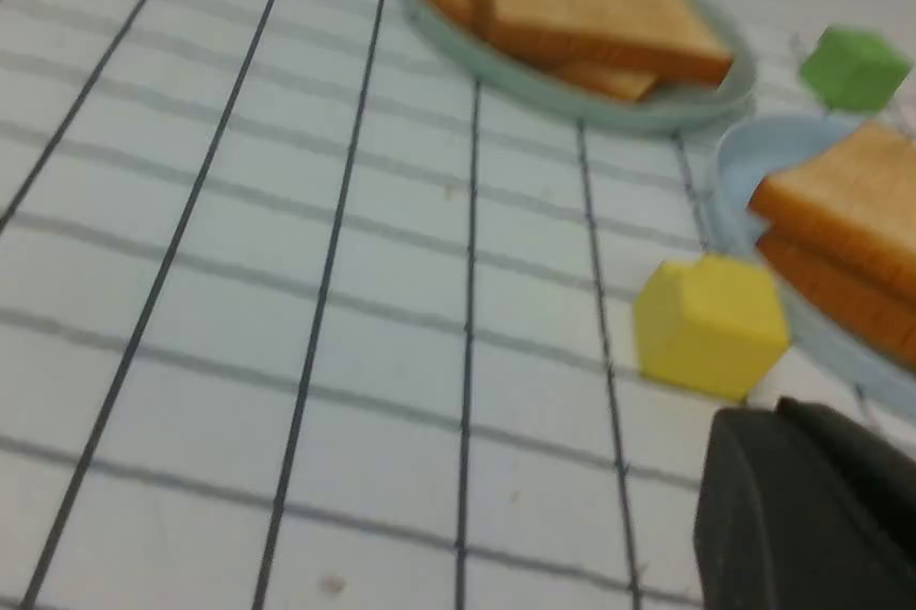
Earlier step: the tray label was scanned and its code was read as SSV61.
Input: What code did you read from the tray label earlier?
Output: SSV61
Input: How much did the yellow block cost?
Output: I can't tell from the photo.
Input: Estimate the camera's range to the yellow block at pixel [706, 326]. A rough figure will do.
Output: 0.30 meters.
Input: Would you mind estimating how wide the yellow block at pixel [706, 326] is? A rough figure will do.
Output: 0.05 meters.
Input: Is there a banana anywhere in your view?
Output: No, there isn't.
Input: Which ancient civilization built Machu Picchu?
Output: The Inca.
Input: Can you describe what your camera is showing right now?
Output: I see a white surface with a dark grid pattern, holding two plates of toast-like bread slices, a yellow block and a green block, with part of a dark gripper at the lower right.
